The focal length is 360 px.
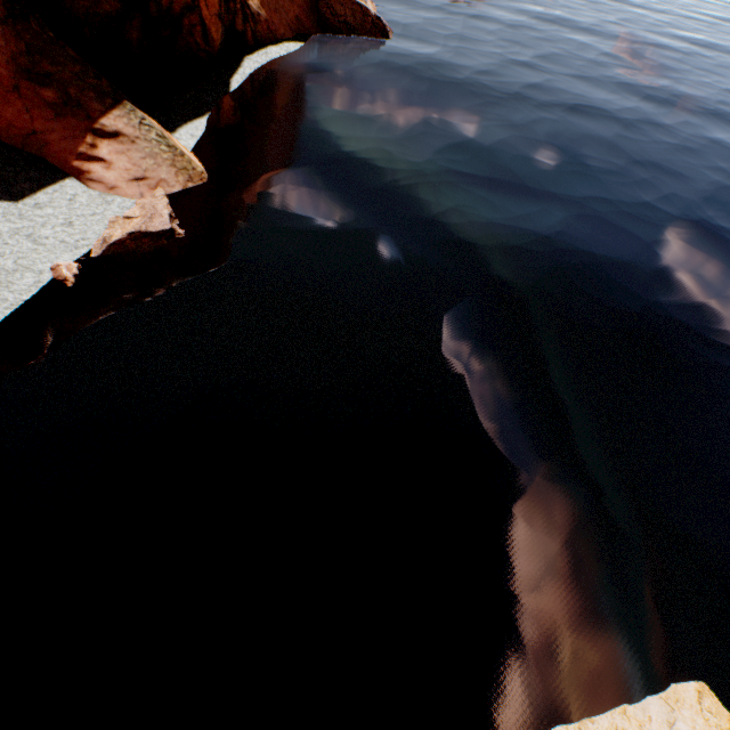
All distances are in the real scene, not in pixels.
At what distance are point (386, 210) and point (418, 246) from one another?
2206 millimetres

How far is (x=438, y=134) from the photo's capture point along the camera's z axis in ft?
58.6

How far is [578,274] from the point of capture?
41.6 ft

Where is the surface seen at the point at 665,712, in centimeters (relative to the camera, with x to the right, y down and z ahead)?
(485, 561, 589)

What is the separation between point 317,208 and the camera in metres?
12.9

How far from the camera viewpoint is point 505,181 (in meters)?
16.0

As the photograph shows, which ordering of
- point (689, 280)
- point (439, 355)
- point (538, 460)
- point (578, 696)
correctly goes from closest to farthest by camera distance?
point (578, 696) → point (538, 460) → point (439, 355) → point (689, 280)

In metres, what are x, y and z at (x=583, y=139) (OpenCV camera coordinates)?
(12.03, -12.41, 20.11)

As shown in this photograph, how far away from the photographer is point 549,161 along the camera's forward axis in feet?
58.4

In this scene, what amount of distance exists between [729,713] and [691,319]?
35.0 feet

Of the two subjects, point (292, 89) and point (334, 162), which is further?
point (292, 89)

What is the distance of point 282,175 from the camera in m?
13.8

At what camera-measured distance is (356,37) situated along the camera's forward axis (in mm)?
25203

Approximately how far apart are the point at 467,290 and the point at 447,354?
9.16ft

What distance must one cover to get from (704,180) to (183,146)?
2517 centimetres

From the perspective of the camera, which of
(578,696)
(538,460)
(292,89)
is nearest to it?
(578,696)

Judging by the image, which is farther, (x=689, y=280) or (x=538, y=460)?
(x=689, y=280)

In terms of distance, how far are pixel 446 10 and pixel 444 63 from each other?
16.0 m

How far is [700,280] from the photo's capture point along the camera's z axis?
13562 millimetres

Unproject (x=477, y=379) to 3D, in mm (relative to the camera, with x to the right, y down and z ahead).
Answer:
(2915, 370, 9469)

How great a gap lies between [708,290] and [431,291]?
10.6 meters

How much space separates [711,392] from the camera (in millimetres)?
10352

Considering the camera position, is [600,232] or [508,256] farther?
[600,232]
